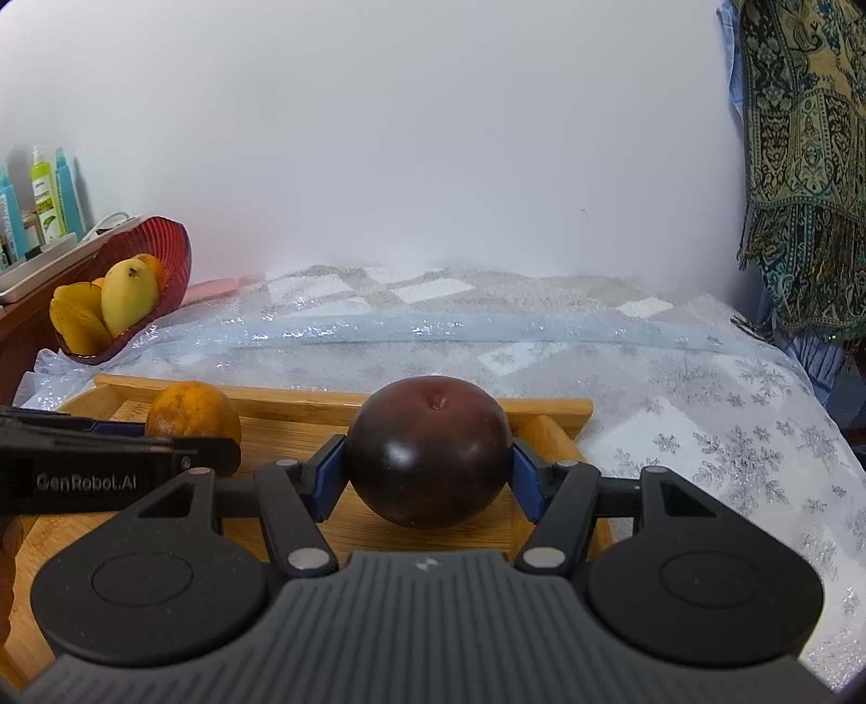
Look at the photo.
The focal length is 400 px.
**left or right: which way does the orange at pixel [184, 409] go to reach the dark purple round fruit at pixel [428, 443]?**
right

**The tray at pixel [284, 424] is the target. Which way does the dark purple round fruit at pixel [428, 443] have to move in the image to reach it, right or left?**
left

**Does the dark purple round fruit at pixel [428, 443] measure wider than 80 mm? Reply YES or NO.**
NO

**Thinking about the dark purple round fruit at pixel [428, 443], would the tray at pixel [284, 424] need to go farther away from the camera or closer to the camera to end up in the same spot?**
closer

